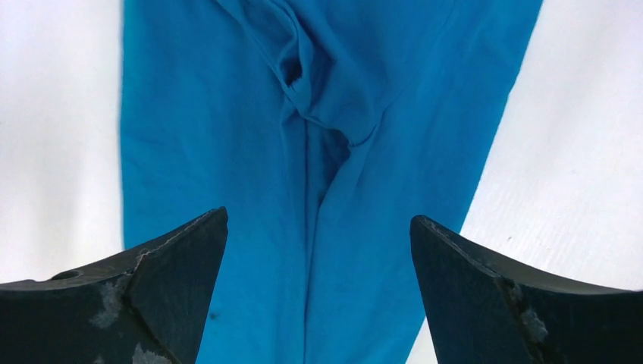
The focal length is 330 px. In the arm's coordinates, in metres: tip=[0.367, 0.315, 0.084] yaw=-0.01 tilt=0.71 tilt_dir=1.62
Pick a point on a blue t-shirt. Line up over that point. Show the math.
Blue t-shirt: at (342, 113)
Where the gripper would land: (323, 194)
Gap right in the picture ≈ 0.011 m
Gap up in the picture ≈ 0.050 m
Picture right, in the arm's axes = (cos(yaw), sin(yaw)) = (cos(-0.01), sin(-0.01)) = (1.000, -0.010)
Picture up, in the arm's axes = (-sin(yaw), cos(yaw)) = (0.010, 1.000)
Move = gap right · picture right + gap up · picture up = 0.011 · (1.000, -0.010) + 0.050 · (0.010, 1.000) = (0.011, 0.050) m
Goal = tip + move = (0.367, 0.315) + (0.011, 0.050) = (0.378, 0.365) m
Distance to move = √(0.011² + 0.050²) = 0.051 m
Lined up before the move (within 0.02 m)? 0.051 ≥ 0.02, so no
